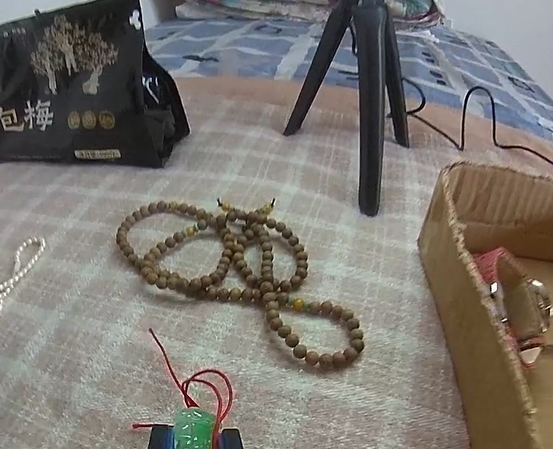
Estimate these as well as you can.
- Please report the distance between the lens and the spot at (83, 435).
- Its depth is about 15.0 centimeters.
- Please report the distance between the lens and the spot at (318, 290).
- 22.8 centimeters or so.
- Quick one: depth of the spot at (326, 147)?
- 36.7 centimeters, roughly.
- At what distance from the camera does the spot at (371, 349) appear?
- Its depth is about 19.7 centimeters.
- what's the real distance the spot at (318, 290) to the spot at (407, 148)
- Looks like 21.8 centimeters.
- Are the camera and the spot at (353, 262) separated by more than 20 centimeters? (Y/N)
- Y.
